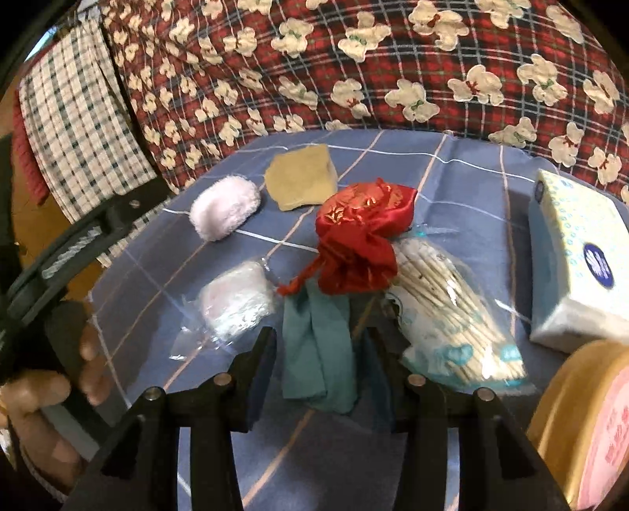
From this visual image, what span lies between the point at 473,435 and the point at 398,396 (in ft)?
0.098

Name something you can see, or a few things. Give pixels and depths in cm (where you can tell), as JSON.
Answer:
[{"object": "teal cloth", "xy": [319, 354]}, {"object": "puff", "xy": [224, 206], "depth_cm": 21.2}, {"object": "tissue pack", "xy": [578, 255]}, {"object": "red satin pouch", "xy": [362, 231], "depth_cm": 11.5}, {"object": "round tin", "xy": [590, 425]}]

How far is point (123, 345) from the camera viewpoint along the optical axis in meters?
0.163

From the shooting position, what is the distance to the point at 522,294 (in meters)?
0.113

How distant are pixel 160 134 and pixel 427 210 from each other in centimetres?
78.8

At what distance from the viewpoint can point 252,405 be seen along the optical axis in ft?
0.232

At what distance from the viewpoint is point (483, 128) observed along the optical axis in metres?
0.232

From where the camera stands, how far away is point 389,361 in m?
0.087

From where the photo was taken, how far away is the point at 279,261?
185 mm

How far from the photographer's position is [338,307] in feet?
0.433

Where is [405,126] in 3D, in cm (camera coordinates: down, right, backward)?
(-21.8, 13.3, -30.0)

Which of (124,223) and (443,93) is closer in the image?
(124,223)

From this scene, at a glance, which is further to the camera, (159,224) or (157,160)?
(157,160)

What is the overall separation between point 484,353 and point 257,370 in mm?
90

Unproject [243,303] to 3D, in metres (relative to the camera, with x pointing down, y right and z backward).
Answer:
(0.020, -0.046, -0.145)

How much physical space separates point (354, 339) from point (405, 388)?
0.059 metres

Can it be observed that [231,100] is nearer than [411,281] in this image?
No

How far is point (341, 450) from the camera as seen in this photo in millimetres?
92
